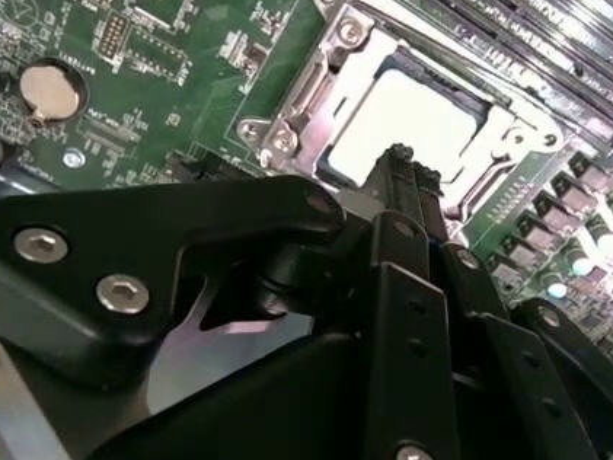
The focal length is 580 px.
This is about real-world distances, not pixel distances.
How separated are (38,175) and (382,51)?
0.466 feet

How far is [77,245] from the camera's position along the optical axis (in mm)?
78

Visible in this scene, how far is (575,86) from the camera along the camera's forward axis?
18.9 cm

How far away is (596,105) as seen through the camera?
0.633 ft

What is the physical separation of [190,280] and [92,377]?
25mm

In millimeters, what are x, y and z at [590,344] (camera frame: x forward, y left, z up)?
(110, -56, -23)

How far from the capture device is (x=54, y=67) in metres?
0.203

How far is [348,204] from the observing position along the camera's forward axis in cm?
13.1

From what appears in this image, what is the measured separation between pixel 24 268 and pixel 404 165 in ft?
0.342

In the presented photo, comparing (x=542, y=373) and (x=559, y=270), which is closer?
(x=542, y=373)

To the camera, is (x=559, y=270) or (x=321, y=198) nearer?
(x=321, y=198)

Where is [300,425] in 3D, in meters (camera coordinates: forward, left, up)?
(0.071, 0.001, -0.024)

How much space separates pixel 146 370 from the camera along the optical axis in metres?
0.076

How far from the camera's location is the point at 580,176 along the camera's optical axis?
20.4 centimetres

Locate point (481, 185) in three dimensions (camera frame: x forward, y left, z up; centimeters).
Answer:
(21.0, -6.5, 1.7)

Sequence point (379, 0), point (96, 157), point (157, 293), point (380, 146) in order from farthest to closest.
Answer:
point (96, 157) > point (380, 146) > point (379, 0) > point (157, 293)

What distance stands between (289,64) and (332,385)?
14.3cm

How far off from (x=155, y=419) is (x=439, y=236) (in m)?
0.080

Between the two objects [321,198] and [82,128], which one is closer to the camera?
[321,198]

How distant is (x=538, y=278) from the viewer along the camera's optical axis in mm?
237

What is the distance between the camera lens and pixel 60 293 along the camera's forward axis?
70mm

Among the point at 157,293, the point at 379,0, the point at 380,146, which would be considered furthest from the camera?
the point at 380,146

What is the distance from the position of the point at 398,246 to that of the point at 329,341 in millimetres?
30
